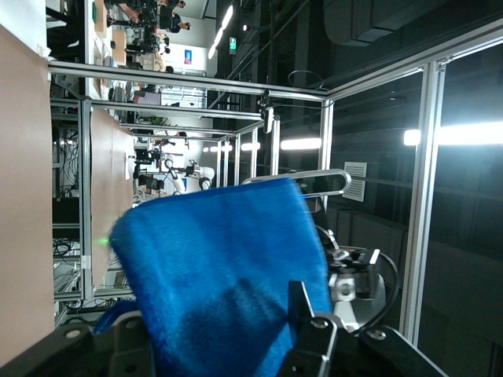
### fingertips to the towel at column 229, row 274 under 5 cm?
yes

